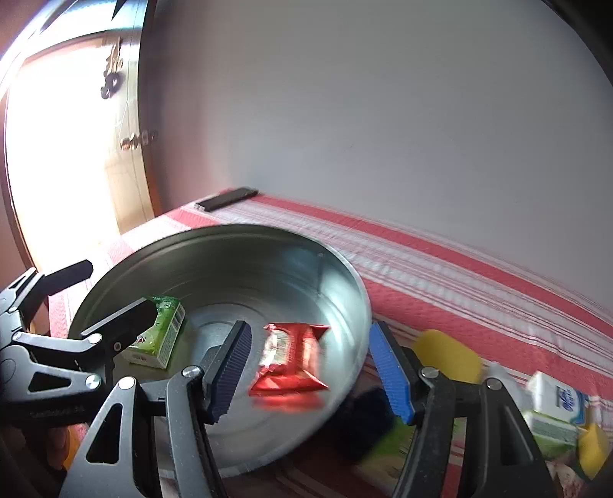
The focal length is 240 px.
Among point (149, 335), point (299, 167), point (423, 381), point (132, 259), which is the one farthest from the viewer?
point (299, 167)

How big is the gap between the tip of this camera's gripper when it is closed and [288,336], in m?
0.048

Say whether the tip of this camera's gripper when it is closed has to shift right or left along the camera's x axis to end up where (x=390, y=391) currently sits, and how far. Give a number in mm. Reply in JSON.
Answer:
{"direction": "right", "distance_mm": 30}

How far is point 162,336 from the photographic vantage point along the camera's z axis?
6.68 inches

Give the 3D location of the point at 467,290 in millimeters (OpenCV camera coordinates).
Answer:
(209, 35, 265)

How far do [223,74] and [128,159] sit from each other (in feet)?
1.916

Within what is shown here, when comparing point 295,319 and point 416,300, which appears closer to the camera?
point 295,319

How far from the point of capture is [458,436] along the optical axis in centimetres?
11.7

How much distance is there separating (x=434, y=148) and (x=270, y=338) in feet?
1.266

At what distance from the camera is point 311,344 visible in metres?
0.170

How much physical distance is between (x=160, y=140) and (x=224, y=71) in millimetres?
455

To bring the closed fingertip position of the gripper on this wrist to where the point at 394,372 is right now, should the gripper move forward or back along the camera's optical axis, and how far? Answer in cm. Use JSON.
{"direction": "back", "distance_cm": 4.9}

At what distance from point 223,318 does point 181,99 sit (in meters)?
0.792

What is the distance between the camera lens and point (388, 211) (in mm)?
438

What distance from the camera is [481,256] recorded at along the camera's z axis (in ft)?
1.120

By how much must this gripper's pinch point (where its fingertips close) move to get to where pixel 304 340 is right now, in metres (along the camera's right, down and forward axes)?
(-0.006, 0.020, 0.041)

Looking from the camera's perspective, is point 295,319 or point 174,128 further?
point 174,128

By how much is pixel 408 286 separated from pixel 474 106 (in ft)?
1.057

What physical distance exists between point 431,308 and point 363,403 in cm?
15.8

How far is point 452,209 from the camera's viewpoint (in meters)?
0.363

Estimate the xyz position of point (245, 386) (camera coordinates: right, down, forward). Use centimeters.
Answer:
(-5.0, 9.5, 16.2)

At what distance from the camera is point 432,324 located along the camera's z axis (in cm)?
22.1

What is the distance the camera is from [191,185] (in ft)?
2.434

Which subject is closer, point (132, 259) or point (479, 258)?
point (132, 259)

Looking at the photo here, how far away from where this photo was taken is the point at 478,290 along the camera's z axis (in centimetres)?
26.4

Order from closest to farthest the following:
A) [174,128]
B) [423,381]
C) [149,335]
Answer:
[423,381], [149,335], [174,128]

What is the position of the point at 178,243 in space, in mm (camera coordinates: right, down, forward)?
(-157, -26, 251)
